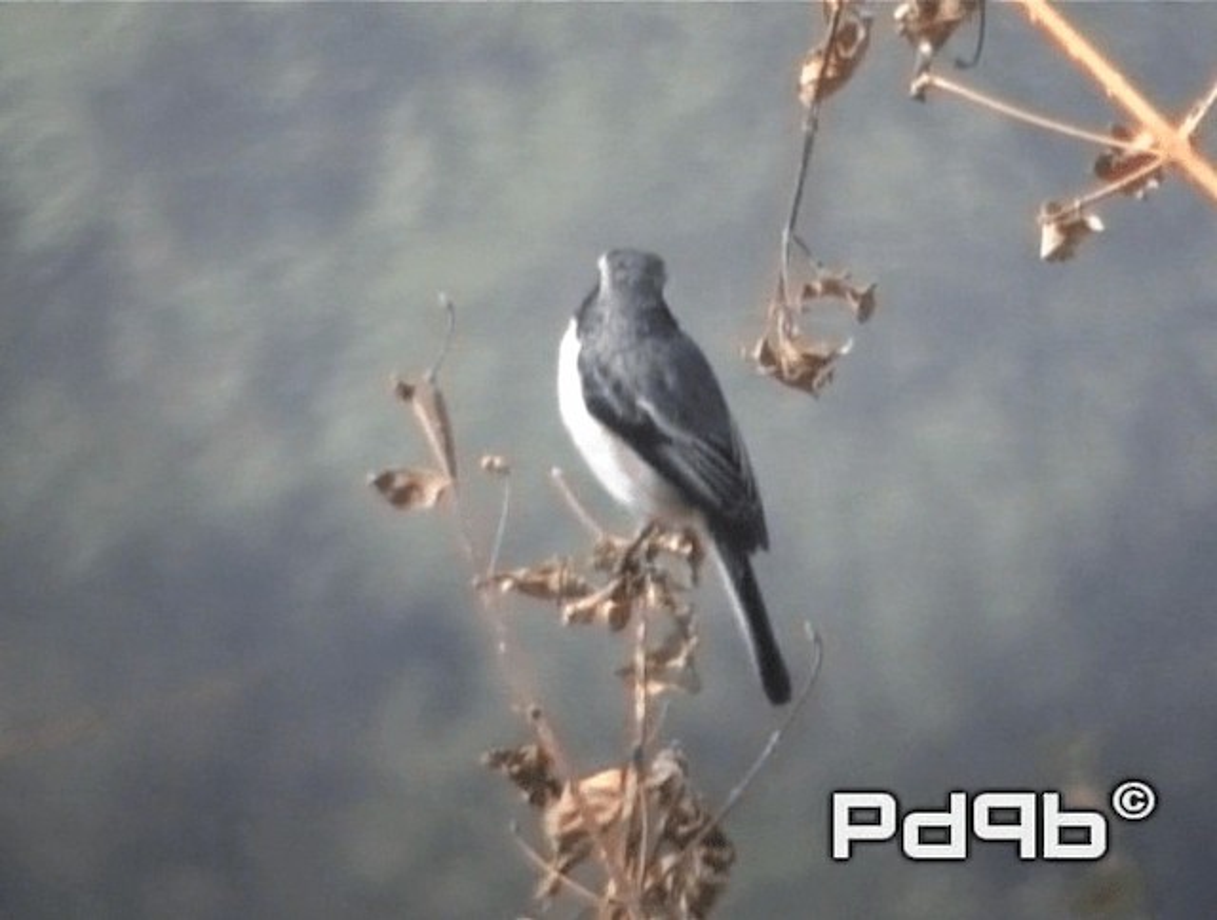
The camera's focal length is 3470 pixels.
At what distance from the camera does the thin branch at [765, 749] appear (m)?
Close to 1.131m.

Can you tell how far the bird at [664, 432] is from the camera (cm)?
Its depth is about 103.6cm.

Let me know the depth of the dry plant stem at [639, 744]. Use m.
I'd estimate 0.843m.

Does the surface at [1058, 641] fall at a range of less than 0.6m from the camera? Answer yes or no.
No

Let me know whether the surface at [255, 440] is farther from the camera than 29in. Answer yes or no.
Yes

